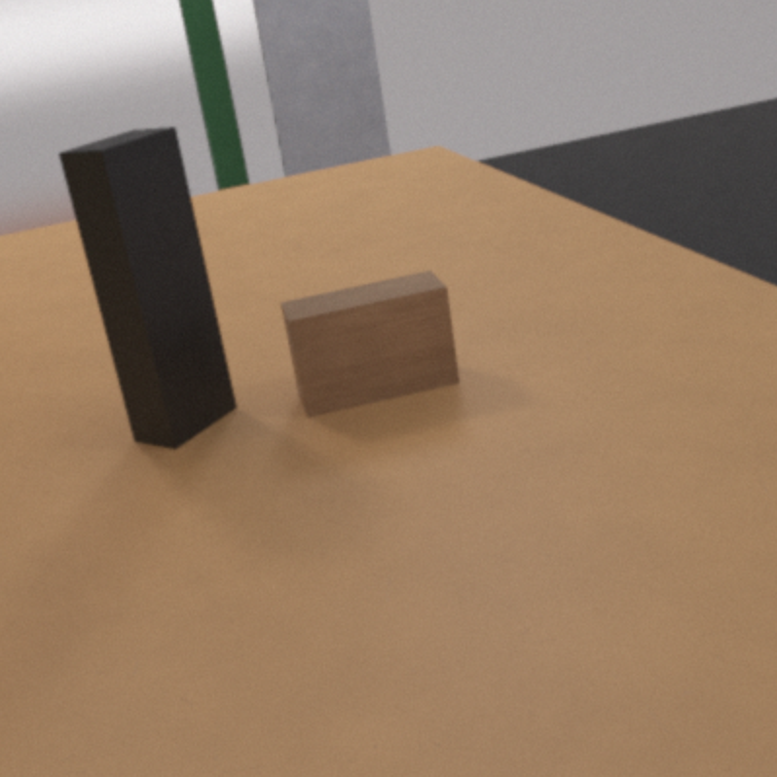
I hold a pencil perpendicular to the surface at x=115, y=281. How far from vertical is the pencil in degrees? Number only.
90

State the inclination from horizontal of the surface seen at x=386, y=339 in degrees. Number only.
90

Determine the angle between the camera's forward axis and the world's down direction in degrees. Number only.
66

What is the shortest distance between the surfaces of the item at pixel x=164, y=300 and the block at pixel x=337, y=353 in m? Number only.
0.038

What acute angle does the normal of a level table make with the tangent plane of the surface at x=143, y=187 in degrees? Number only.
0

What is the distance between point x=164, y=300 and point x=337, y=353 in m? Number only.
0.102

